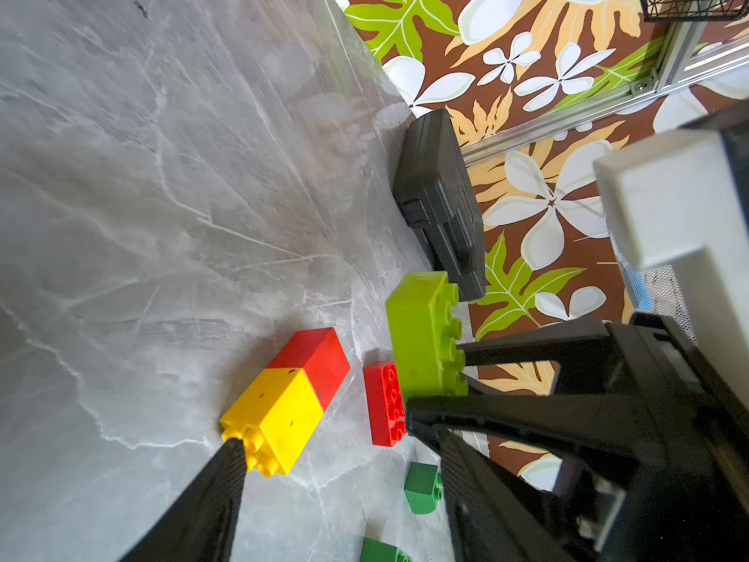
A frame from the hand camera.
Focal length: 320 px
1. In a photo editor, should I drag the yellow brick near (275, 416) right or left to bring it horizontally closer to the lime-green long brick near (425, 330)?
right
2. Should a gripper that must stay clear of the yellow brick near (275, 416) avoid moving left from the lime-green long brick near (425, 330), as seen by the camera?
yes
